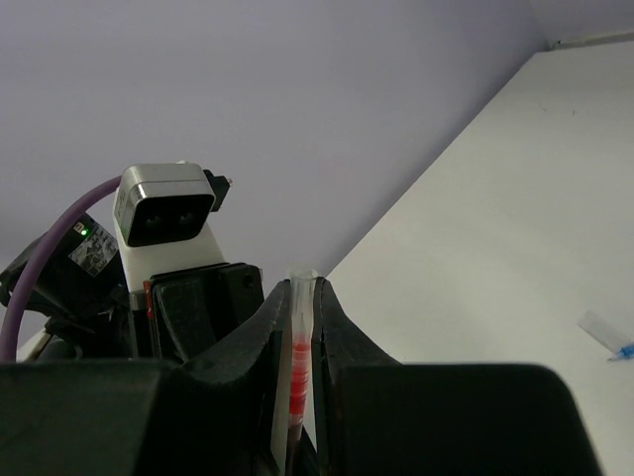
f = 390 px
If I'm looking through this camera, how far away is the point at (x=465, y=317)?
Somewhere near 439 millimeters.

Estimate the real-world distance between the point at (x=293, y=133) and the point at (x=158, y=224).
About 457 millimeters, straight-line.

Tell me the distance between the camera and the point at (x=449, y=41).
647 millimeters, roughly.

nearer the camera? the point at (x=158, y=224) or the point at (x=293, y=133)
The point at (x=158, y=224), it seems.

